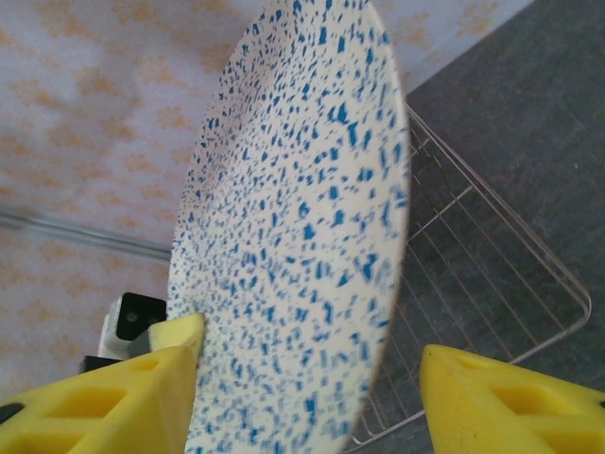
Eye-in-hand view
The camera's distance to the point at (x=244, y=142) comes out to 23 centimeters.
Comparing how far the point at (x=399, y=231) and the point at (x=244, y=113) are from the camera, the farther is the point at (x=244, y=113).
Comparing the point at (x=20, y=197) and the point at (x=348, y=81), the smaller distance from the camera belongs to the point at (x=348, y=81).
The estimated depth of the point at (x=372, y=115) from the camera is 11 centimeters.
